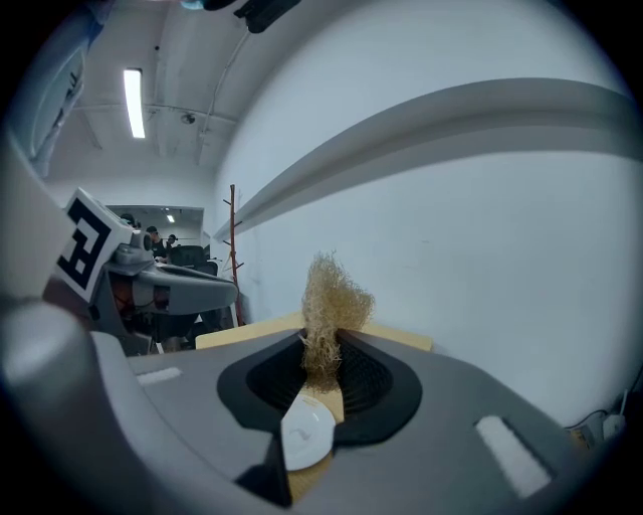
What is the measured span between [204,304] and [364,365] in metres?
0.143

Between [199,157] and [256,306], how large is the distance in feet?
11.101

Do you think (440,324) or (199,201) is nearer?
(440,324)

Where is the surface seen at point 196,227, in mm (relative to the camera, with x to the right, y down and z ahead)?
(-3561, -776, 3491)

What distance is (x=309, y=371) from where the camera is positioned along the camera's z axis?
90 mm

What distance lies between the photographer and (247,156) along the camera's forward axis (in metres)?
1.167

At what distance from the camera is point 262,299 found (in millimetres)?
1358

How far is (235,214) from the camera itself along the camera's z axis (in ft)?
4.703

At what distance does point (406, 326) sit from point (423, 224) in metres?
0.353

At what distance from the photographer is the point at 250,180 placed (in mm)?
1082

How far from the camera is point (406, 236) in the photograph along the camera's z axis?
0.472 metres

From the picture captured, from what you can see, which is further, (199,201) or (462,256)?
(199,201)

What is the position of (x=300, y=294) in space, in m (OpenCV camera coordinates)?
(-0.138, 0.239, 0.912)

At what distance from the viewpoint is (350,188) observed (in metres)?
0.620

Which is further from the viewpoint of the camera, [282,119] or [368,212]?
[282,119]

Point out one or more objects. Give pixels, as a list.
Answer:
- straw-coloured scrubber [331, 293]

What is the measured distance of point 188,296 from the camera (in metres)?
0.104
